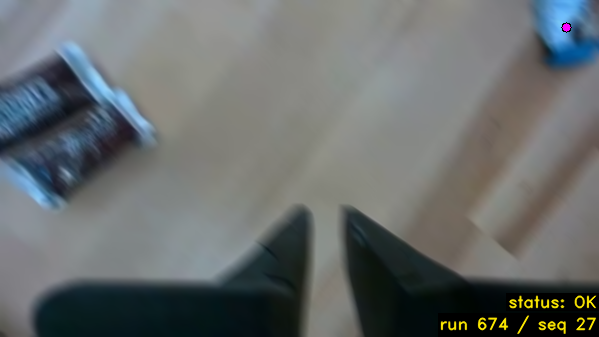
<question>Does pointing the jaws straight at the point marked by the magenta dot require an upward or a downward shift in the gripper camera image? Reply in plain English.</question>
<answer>Move the hand up.</answer>
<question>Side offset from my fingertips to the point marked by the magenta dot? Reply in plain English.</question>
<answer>From here, 152 millimetres right.</answer>
